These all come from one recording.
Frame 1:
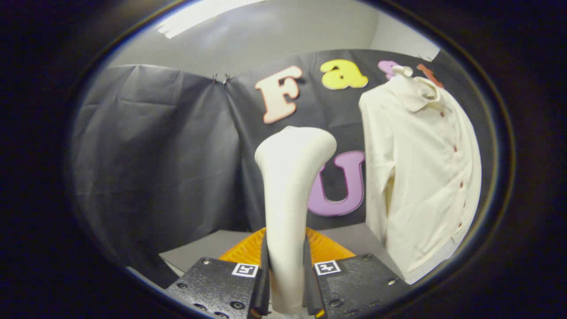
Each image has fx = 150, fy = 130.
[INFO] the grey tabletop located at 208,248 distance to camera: 31 cm
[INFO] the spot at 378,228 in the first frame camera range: 24 cm
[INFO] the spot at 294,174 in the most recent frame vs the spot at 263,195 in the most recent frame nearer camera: the spot at 294,174 in the most recent frame
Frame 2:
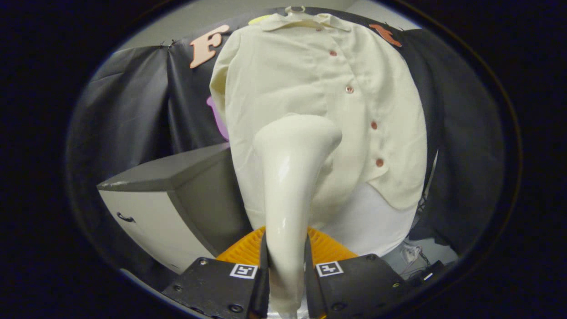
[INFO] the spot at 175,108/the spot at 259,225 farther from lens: the spot at 175,108
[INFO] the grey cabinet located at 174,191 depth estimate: 12 cm
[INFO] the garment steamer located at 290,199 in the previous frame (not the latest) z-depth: 11 cm
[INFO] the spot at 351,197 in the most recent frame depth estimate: 24 cm
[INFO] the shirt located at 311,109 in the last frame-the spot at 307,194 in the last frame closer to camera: the spot at 307,194 in the last frame
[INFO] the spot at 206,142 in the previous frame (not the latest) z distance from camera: 55 cm
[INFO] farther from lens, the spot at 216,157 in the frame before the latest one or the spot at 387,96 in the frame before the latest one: the spot at 216,157 in the frame before the latest one
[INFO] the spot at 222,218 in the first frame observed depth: 49 cm
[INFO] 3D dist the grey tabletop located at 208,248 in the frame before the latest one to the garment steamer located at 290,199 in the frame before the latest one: 39 cm
